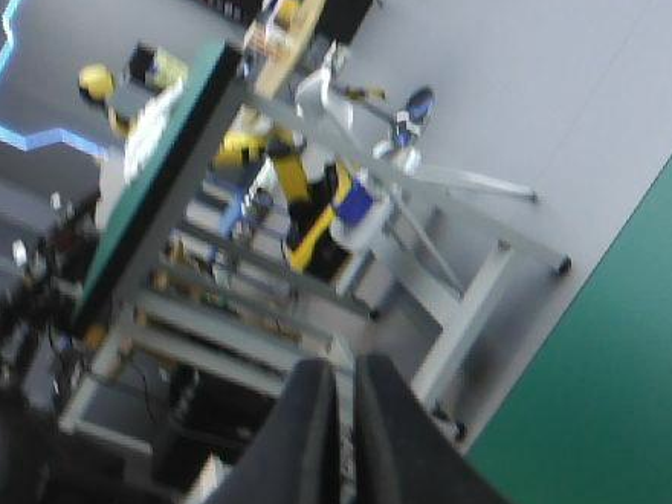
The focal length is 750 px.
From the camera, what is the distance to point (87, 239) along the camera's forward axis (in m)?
2.299

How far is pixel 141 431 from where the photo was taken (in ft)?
8.523

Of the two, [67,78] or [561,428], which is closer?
[561,428]

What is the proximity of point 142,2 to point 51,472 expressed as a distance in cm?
427.5

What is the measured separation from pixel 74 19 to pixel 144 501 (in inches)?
171.02

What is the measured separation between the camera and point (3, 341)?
204.8 centimetres

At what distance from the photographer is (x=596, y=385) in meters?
0.537

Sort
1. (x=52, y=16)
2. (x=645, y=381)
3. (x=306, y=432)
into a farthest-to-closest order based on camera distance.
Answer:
(x=52, y=16) → (x=645, y=381) → (x=306, y=432)

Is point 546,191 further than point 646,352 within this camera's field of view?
Yes

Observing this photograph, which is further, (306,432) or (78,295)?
(78,295)

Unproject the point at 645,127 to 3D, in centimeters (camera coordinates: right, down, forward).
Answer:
(80.6, -32.6, 196.9)

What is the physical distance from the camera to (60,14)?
5.403 meters

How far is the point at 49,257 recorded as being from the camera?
205.9 cm

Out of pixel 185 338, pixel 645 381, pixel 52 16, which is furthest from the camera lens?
pixel 52 16

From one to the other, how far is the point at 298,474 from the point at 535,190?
2305mm

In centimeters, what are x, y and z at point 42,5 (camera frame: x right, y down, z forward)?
(-210.1, -176.9, 536.3)

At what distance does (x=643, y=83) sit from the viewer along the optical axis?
2.065 metres

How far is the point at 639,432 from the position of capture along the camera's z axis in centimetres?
48.6

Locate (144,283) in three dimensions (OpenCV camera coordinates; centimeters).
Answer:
(-48.7, 7.9, 192.8)

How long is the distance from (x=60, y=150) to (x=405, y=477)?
6.036 meters

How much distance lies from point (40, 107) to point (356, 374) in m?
5.998

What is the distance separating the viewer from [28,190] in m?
5.746

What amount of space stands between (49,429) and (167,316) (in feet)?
1.757
